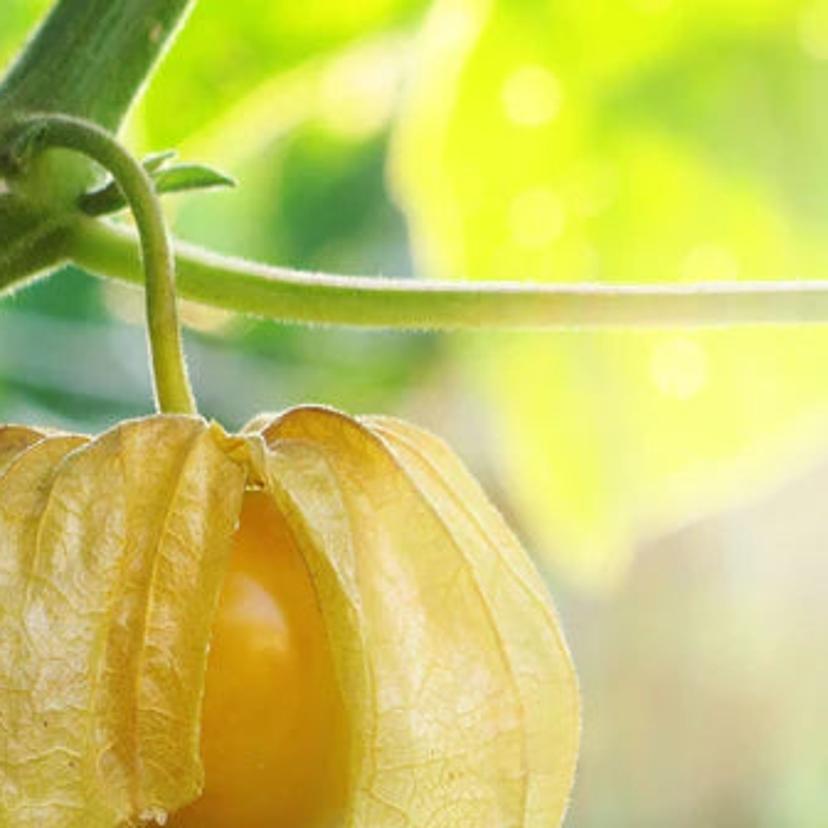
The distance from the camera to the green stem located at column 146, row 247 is 144mm.
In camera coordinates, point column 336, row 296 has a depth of 145mm.
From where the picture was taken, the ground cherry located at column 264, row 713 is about 148mm away.
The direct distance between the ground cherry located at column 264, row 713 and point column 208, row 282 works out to 23mm.
